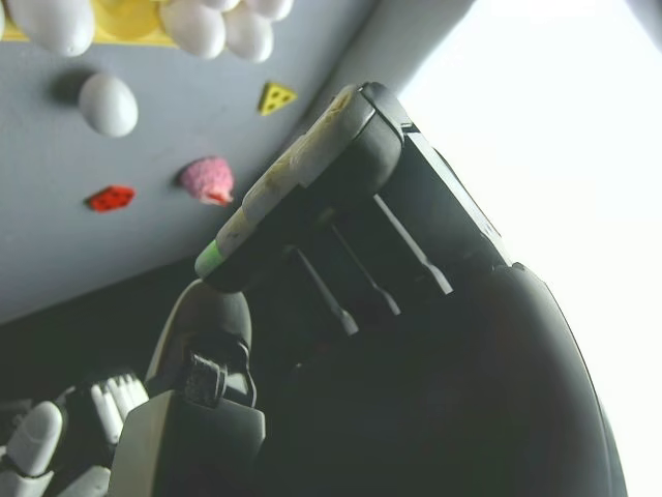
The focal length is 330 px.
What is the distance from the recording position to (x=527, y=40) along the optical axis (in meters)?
0.292

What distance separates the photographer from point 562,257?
1.231 ft

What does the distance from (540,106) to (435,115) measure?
10.6 centimetres

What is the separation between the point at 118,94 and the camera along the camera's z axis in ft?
0.823

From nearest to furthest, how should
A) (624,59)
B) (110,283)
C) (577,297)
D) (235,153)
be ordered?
(624,59) < (577,297) < (235,153) < (110,283)

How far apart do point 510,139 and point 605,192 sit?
0.102 metres

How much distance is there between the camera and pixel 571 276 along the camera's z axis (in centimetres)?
37.9

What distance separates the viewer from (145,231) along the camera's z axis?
0.501 meters

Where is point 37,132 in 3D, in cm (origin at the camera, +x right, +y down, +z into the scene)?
(-25.0, -10.1, 26.2)

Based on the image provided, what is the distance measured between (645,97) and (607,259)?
15.9 centimetres

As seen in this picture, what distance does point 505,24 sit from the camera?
0.296 metres

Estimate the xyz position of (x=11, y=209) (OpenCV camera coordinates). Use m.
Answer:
(-0.325, -0.046, 0.313)

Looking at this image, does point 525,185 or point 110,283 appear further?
point 110,283

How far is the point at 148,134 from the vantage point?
0.336 meters

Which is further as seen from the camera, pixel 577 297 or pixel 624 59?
pixel 577 297

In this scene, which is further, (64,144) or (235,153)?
(235,153)

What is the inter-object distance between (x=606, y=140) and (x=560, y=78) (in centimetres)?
6.9

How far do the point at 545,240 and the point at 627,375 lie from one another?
0.638ft

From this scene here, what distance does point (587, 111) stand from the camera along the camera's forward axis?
0.292m

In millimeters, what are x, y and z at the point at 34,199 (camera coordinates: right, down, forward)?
(-307, -57, 319)

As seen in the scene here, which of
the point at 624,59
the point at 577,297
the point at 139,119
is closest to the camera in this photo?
the point at 624,59

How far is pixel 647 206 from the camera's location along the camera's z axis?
0.301 m

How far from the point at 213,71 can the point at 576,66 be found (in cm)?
32.2
